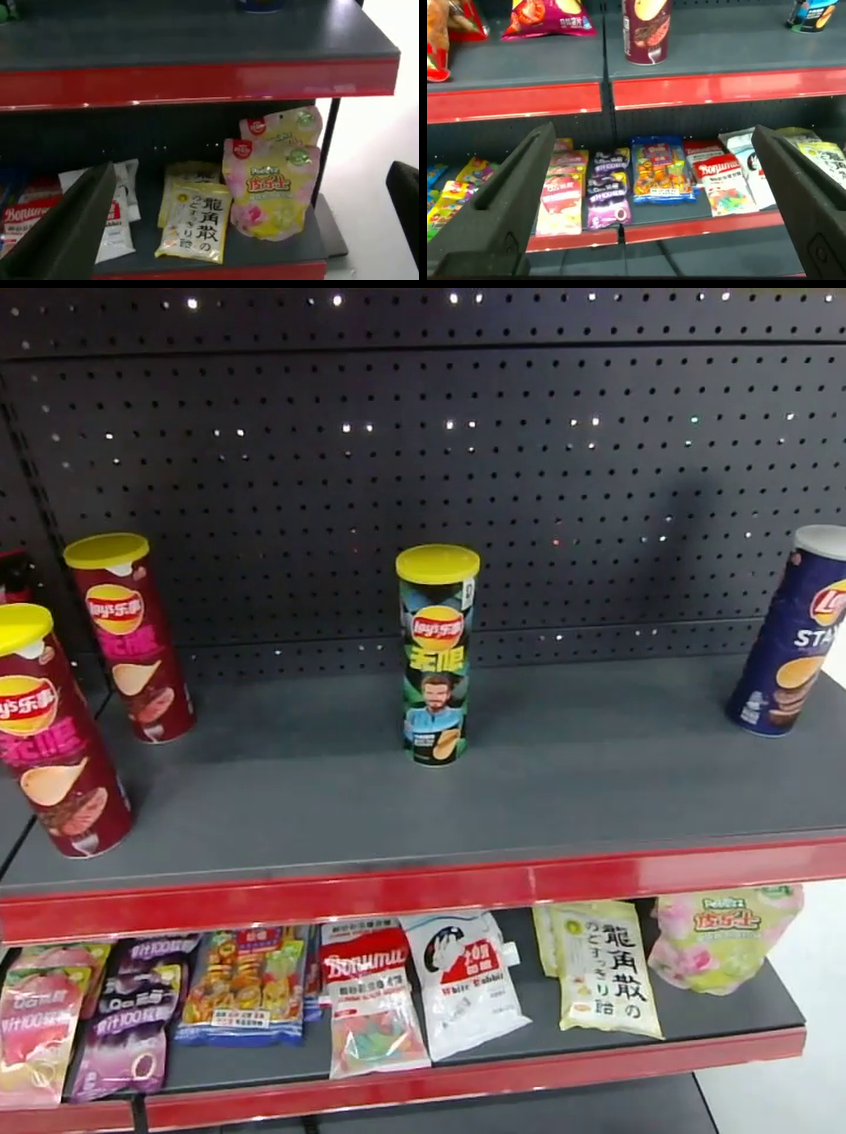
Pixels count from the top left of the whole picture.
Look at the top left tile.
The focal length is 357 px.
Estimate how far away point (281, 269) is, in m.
0.705
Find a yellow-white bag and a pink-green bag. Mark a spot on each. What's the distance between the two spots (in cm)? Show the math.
Yellow-white bag: at (197, 225), depth ≈ 73.2 cm
Pink-green bag: at (272, 186), depth ≈ 66.3 cm
Gap across the image ≈ 16.6 cm
Depth gap = 73.2 − 66.3 = 6.9 cm
Distance = √(gap across the image² + depth gap²) = √(16.6² + 6.9²) = 18.0 cm
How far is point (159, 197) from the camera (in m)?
0.814
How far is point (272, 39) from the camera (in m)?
0.413
